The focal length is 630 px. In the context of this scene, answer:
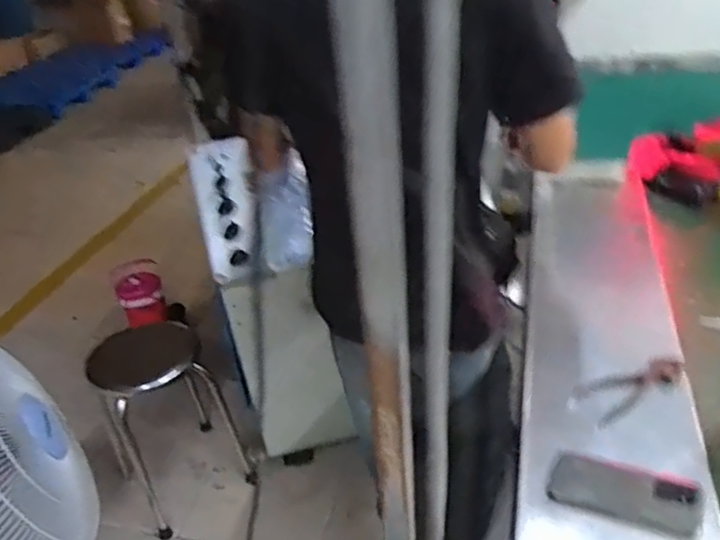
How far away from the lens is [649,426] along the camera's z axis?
83.9cm

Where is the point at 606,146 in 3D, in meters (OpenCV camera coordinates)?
(0.669, -0.331, 1.738)

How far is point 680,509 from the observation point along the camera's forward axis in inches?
28.24

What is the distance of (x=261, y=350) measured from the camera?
1610 mm

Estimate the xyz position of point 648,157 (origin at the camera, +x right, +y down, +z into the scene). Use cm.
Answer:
(71.3, -27.4, 157.8)

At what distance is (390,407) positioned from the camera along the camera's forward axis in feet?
1.76

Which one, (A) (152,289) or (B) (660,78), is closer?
(B) (660,78)

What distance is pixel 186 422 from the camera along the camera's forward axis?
7.201ft

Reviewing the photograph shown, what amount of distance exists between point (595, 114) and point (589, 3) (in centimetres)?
27.5

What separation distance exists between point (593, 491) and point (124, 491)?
54.38 inches

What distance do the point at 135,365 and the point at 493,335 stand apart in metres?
0.93

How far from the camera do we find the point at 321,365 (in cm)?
168.6

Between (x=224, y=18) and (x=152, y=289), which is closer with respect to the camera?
(x=224, y=18)

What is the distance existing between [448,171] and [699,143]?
1.34 m

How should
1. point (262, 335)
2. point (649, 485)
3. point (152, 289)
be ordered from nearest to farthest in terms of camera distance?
point (649, 485)
point (262, 335)
point (152, 289)

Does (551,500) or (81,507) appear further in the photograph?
(81,507)

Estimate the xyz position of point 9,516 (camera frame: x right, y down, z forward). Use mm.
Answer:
(-549, 386, 948)

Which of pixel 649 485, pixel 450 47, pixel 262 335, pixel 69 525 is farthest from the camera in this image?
pixel 262 335

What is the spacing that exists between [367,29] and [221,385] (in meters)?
1.44

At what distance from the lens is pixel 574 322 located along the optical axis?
106.1 cm

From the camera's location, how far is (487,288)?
1.00 m

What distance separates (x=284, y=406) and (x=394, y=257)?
52.73 inches

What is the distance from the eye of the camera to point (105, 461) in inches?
79.86
